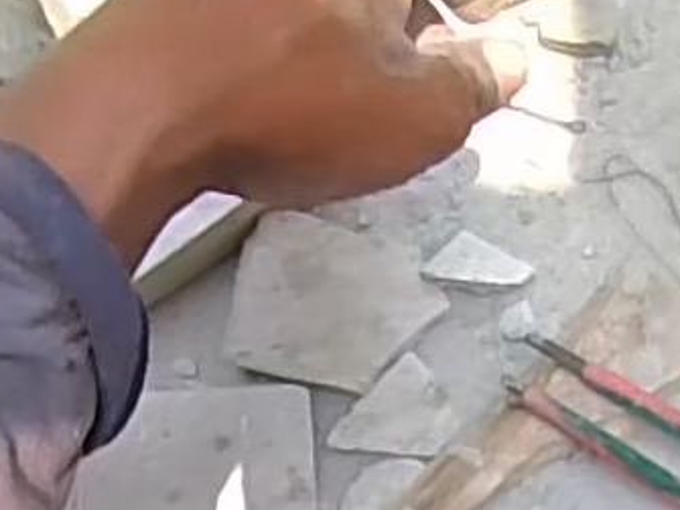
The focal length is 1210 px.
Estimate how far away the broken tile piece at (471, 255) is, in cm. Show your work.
Opposite edges: (426, 262), (534, 276)
Physical size ≈ 5.2 cm
Size in pixels = √((534 − 426)² + (276 − 262)²) = 109 px
Depth = focal length × physical size ÷ size in pixels = 1210 × 5.2 ÷ 109 = 57.7 cm
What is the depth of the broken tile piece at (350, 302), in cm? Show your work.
Opposite edges: (240, 256), (447, 308)
Physical size ≈ 9.8 cm
Size in pixels = √((447 − 240)² + (308 − 256)²) = 213 px
Depth = focal length × physical size ÷ size in pixels = 1210 × 9.8 ÷ 213 = 55.7 cm
